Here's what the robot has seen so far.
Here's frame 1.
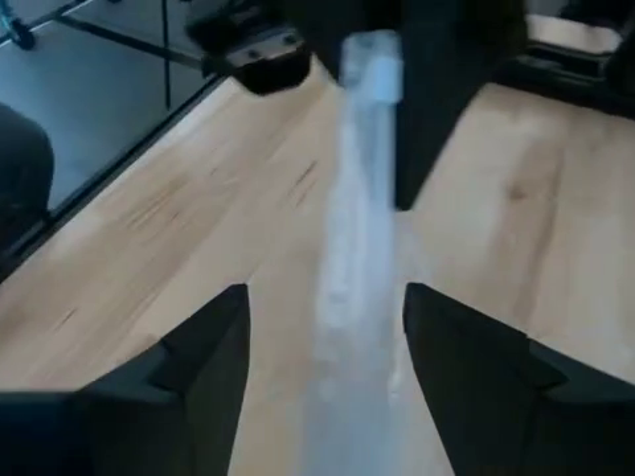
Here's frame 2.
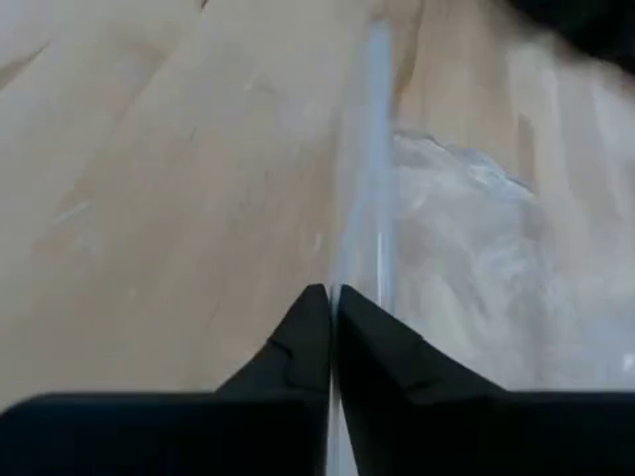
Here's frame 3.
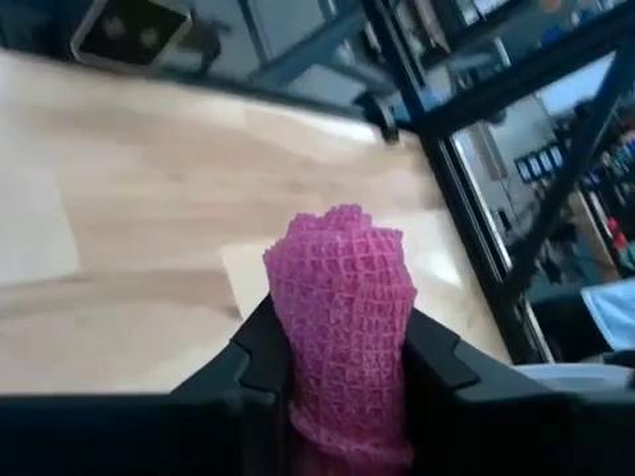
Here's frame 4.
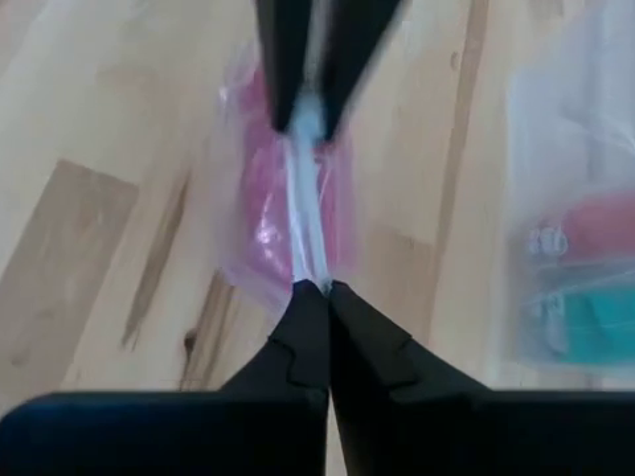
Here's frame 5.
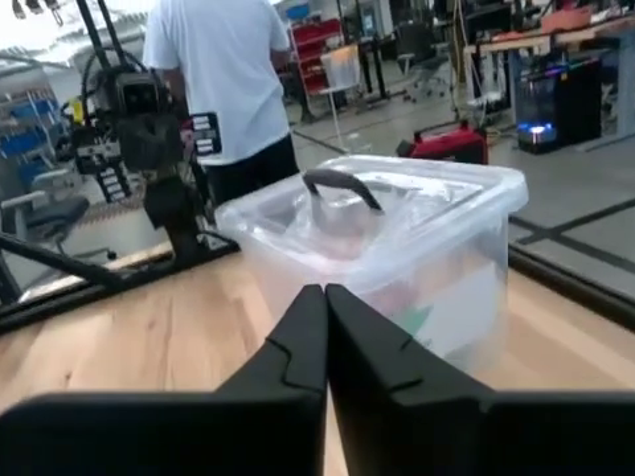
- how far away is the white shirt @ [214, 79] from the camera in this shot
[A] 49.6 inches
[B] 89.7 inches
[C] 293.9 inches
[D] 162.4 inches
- A
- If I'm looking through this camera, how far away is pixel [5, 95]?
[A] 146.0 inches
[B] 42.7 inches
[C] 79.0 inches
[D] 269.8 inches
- A
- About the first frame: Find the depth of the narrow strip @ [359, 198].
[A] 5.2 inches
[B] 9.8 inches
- A
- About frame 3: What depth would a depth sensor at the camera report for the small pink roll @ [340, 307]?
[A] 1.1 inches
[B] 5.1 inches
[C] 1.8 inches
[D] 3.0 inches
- D
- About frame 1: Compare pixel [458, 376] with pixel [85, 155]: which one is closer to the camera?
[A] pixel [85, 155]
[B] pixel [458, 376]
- B
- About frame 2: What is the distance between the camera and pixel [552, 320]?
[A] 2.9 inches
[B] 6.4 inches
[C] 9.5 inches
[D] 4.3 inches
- C
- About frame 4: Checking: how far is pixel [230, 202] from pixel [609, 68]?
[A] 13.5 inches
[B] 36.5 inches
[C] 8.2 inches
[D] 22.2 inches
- A
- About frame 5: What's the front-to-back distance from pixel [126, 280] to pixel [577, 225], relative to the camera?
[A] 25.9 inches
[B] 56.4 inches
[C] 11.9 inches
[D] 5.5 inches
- B
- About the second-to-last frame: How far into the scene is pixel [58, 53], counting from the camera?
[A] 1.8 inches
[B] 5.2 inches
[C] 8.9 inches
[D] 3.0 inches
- C
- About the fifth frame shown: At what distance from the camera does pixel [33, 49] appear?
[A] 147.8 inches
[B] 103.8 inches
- A
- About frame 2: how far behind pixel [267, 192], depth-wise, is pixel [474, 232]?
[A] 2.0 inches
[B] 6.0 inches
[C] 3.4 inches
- A
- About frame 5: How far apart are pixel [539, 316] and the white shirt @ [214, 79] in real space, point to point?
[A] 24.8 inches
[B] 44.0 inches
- B
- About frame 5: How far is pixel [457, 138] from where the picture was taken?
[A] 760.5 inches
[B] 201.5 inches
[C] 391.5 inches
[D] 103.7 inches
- D
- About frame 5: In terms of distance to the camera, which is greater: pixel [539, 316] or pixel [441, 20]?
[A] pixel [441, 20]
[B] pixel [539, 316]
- A
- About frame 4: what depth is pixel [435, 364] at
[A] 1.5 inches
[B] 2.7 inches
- B
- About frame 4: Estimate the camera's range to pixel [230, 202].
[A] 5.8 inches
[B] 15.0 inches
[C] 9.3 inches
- C
